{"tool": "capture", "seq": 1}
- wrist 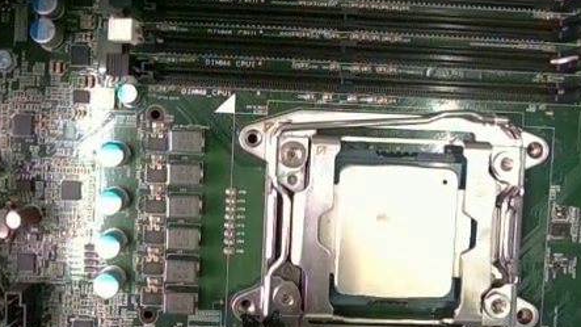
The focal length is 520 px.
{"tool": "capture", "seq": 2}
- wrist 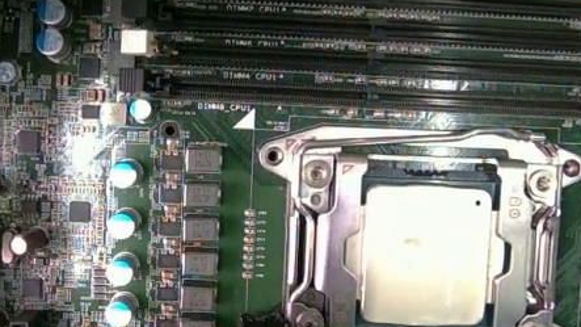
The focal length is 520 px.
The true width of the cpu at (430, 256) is 4 cm.
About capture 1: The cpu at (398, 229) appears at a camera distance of 17 cm.
